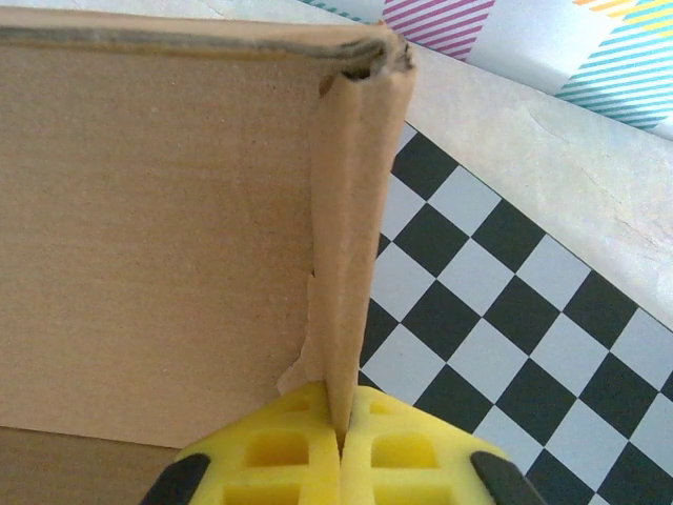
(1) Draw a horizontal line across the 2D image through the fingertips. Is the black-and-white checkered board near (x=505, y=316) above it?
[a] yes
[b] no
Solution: a
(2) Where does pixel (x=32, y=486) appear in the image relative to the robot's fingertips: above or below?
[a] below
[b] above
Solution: a
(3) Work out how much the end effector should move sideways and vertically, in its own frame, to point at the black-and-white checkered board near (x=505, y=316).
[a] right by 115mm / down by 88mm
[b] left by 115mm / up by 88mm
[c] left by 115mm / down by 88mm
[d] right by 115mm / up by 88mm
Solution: a
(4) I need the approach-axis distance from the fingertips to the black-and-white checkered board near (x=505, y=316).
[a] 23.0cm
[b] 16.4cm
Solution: b
